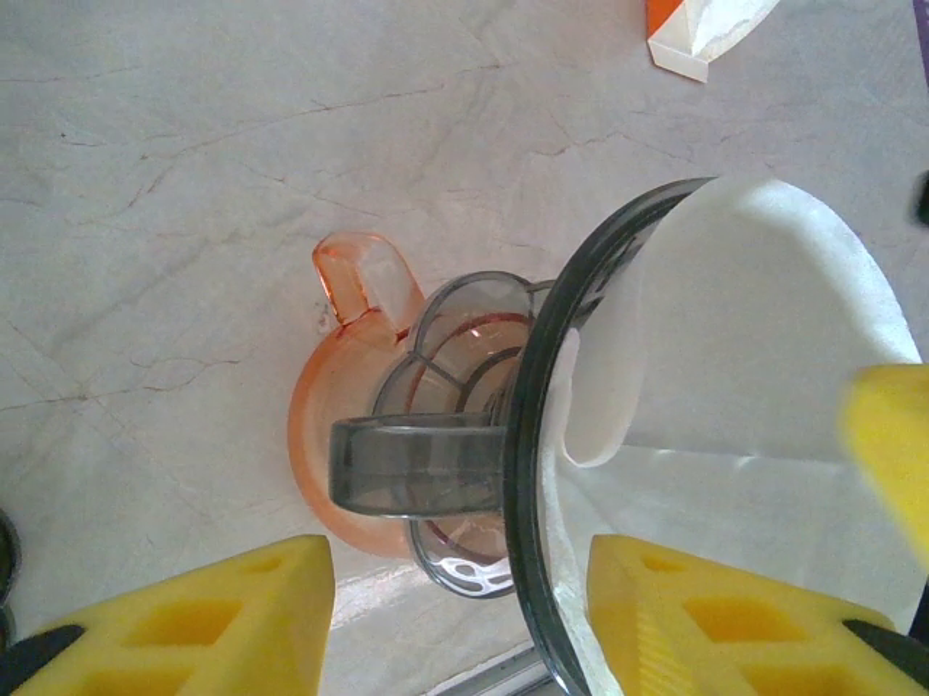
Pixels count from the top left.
Question: With depth measured from the camera, does `depth(the grey dripper near (x=530, y=437)) < depth(the beige filter packet near (x=697, y=29))` hold?
Answer: yes

Question: Suppose the image is a map with north at the bottom. Is the white coffee filter near (x=755, y=334) north of the beige filter packet near (x=697, y=29)?
Answer: yes

Question: On a mirror-reversed display of this view, which side of the beige filter packet near (x=697, y=29) would the grey dripper near (x=530, y=437) show up on, right or left?
Answer: right

Question: Going left to right through the image, is the grey dripper near (x=530, y=437) the first of the grey dripper near (x=530, y=437) and the white coffee filter near (x=755, y=334) you would count?
Answer: yes

